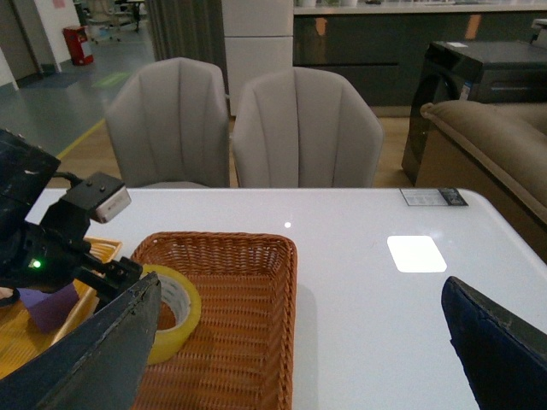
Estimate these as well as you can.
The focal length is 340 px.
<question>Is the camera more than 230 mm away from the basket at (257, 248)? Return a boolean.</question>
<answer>True</answer>
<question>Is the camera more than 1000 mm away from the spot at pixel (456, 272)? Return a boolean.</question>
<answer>False</answer>
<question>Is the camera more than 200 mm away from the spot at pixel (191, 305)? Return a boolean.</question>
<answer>True</answer>
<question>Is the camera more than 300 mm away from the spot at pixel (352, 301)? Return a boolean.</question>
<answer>True</answer>
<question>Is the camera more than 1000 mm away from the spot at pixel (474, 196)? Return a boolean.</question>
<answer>False</answer>
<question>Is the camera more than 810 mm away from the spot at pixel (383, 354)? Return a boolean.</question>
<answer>False</answer>
